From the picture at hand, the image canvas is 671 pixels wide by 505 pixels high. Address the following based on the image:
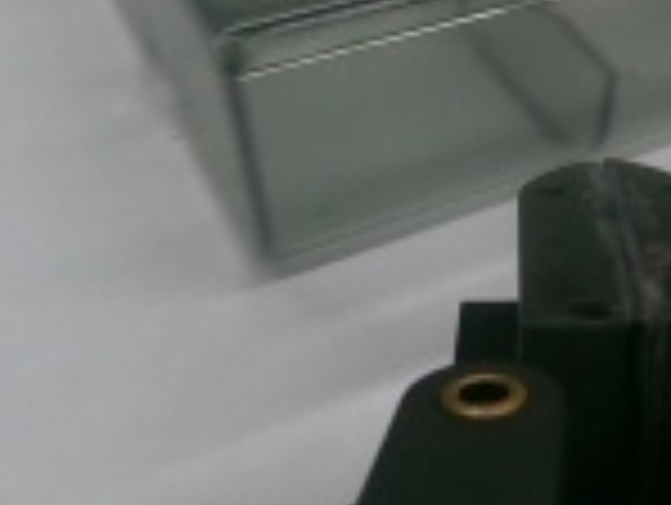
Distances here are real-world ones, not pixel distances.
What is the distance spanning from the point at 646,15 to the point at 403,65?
0.042m

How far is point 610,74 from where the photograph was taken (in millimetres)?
159

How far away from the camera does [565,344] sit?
3.30 inches

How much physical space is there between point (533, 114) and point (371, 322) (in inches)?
1.70

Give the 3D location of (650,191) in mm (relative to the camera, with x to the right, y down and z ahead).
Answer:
(37, -7, 112)

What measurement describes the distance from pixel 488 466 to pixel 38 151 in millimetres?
143

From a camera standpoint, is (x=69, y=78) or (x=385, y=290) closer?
(x=385, y=290)

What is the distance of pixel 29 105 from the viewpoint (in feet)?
0.659

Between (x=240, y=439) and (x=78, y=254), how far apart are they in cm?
4.7

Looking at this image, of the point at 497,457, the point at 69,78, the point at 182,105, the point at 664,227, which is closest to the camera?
the point at 497,457

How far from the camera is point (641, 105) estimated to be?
169 millimetres

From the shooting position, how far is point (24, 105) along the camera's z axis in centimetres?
20.1

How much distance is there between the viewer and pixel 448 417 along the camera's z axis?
75mm

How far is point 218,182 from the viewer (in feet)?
0.572

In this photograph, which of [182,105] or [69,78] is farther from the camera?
[69,78]

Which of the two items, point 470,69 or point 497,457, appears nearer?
point 497,457

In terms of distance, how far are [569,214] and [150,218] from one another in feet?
0.303

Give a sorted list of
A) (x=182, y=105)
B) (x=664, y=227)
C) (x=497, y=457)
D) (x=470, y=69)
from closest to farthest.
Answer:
(x=497, y=457)
(x=664, y=227)
(x=470, y=69)
(x=182, y=105)

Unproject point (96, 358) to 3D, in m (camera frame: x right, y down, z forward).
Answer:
(-0.035, 0.016, 0.159)

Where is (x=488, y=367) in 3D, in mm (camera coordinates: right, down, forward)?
(13, 10, 81)

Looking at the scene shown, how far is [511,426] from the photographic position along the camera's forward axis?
73 millimetres

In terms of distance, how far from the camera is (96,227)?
0.178m

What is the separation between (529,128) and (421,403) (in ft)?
0.309
